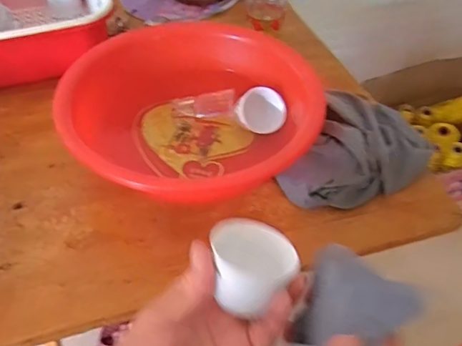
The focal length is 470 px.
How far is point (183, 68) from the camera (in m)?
0.475
